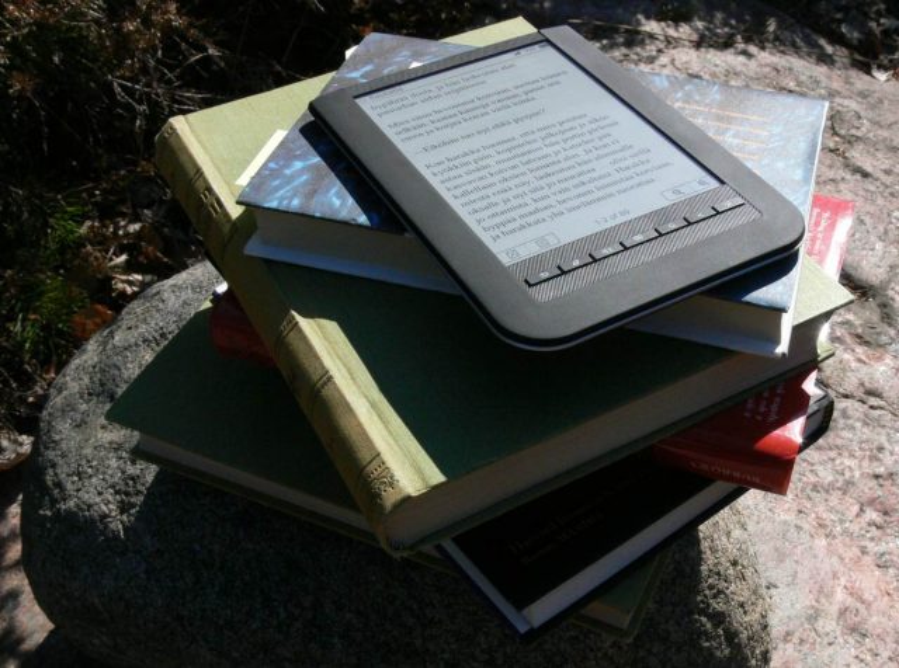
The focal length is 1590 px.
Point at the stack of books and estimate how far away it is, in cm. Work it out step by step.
Pixel: (464, 390)
Opposite edges: (194, 317), (823, 418)
Size in the image = sqrt((823 - 194)^2 + (418 - 317)^2) = 637 px
True size ≈ 22.5 cm
Depth = focal length * true size / size in the image = 1590 * 22.5 / 637 = 56.2 cm
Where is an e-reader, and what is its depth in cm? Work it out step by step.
Pixel: (555, 187)
Opposite edges: (315, 103), (774, 258)
Size in the image = sqrt((774 - 315)^2 + (258 - 103)^2) = 484 px
True size ≈ 16.7 cm
Depth = focal length * true size / size in the image = 1590 * 16.7 / 484 = 54.9 cm
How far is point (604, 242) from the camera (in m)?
0.525
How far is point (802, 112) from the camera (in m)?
0.606
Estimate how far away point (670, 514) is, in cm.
58.8
